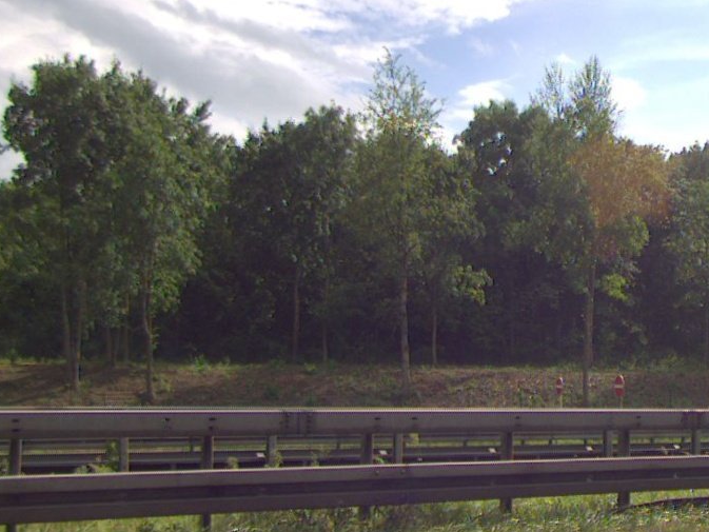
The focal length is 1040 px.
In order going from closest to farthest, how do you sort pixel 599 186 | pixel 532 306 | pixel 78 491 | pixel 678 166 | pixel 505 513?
pixel 78 491, pixel 505 513, pixel 599 186, pixel 532 306, pixel 678 166

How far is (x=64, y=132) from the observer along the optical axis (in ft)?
172

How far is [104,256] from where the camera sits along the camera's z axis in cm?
4895

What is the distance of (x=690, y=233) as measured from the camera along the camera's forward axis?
6560 cm

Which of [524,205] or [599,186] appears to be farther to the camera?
[524,205]

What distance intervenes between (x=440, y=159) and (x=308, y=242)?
17.3 meters

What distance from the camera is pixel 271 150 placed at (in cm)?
6626

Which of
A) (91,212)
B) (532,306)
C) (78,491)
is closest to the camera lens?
(78,491)

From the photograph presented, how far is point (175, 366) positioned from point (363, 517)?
4989 centimetres

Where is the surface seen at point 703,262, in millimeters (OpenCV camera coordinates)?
(22189, -290, 64025)

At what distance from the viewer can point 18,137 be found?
55165 mm

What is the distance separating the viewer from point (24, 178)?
171 feet

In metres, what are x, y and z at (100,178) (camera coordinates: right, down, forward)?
(-11.20, -3.69, 49.59)

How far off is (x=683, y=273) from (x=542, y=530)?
203 ft

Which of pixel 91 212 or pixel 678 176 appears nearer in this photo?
pixel 91 212

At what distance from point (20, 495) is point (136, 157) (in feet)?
148

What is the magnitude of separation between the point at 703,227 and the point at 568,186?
18442mm

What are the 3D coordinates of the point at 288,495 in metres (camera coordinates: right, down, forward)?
(-0.49, 1.65, 7.80)

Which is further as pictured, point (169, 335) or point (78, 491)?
point (169, 335)

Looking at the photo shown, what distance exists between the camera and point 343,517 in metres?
7.99

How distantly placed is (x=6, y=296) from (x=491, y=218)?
3436 cm

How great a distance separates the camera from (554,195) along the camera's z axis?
49.9m

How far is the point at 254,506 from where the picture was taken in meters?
7.85
